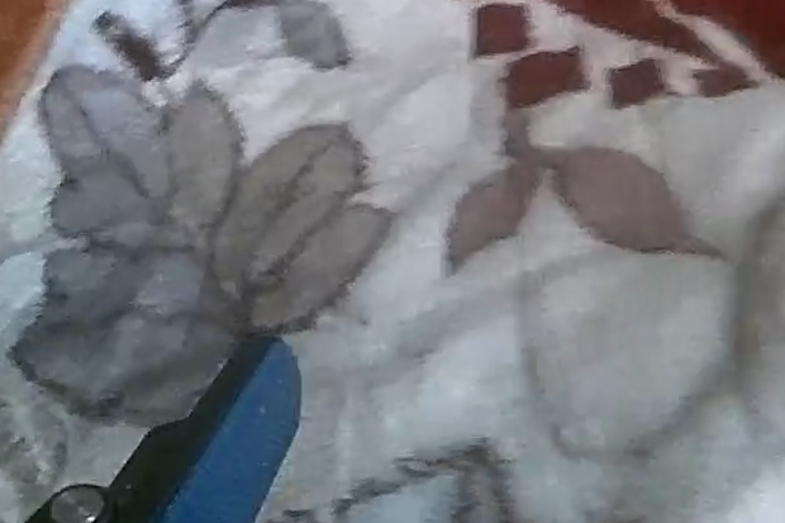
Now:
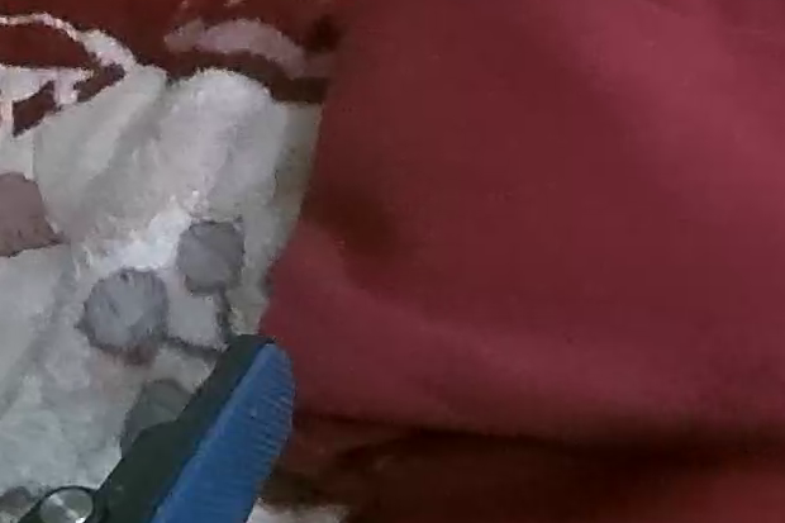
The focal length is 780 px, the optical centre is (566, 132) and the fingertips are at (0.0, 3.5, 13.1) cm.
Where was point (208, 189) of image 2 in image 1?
out of view
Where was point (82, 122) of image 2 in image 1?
[720, 122]
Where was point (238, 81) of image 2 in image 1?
out of view
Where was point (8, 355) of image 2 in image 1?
[662, 371]
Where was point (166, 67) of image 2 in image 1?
out of view
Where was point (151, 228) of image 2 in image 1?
out of view
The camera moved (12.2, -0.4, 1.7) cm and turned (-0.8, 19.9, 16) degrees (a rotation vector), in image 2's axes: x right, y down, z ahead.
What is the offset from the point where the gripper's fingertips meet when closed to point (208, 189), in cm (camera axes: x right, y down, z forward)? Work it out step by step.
Same point in image 1: out of view, so can't triangulate
Depth by eye ~ 19.0 cm
Right of the camera ~ -9.5 cm
Down from the camera ~ 1.5 cm
Offset = (right, down, depth) - fingertips = (-9.5, 1.5, 19.0) - (0.0, 3.5, 13.1) = (-9.5, -2.0, 5.9) cm
Would the fingertips close on that exact spot? no
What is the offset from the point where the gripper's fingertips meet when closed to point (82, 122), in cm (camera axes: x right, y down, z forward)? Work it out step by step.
Same point in image 1: (720, 122)
Lens distortion: too large to triangulate
Depth by eye ~ 22.4 cm
Right of the camera ~ -16.1 cm
Down from the camera ~ -0.3 cm
Offset = (right, down, depth) - fingertips = (-16.1, -0.3, 22.4) - (0.0, 3.5, 13.1) = (-16.1, -3.8, 9.3) cm
Would the fingertips close on that exact spot? no
